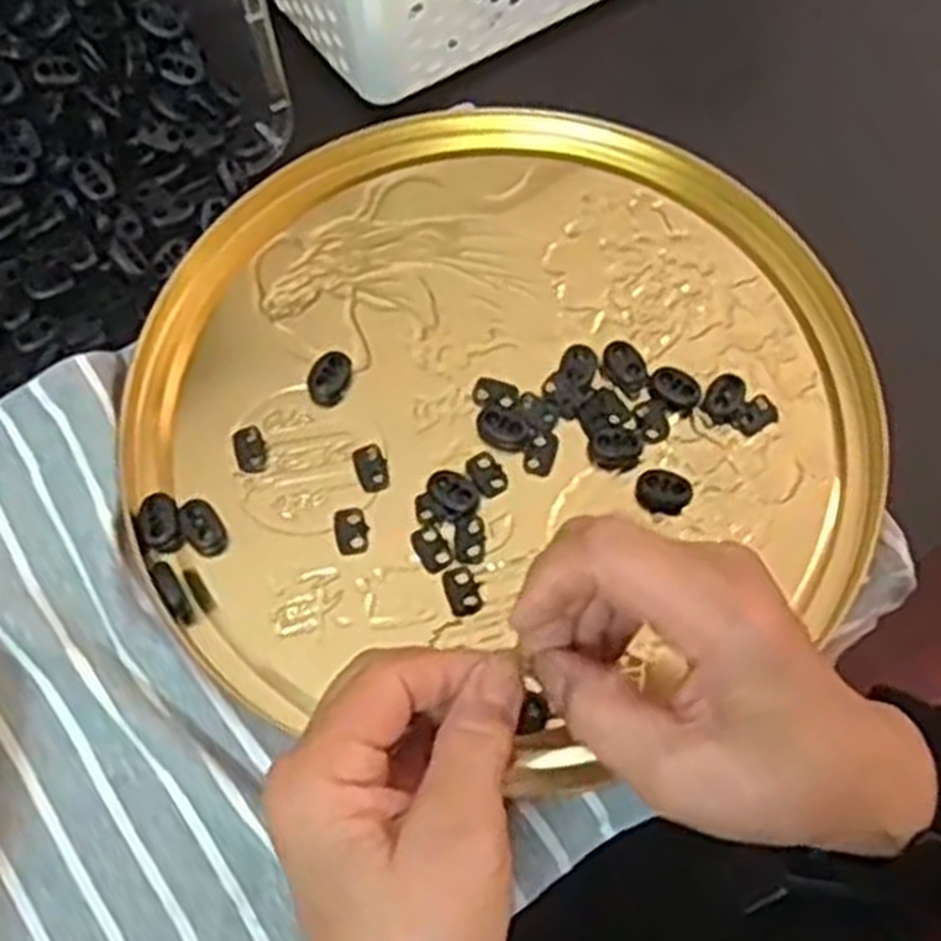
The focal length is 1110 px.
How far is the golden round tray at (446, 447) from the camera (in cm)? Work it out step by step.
Edge pixels: (118, 418), (887, 418)
True size ~ 31.1 cm
Size in pixels = 887 - 118 = 769 px
Depth = focal length * true size / size in pixels = 1110 * 31.1 / 769 = 44.9 cm
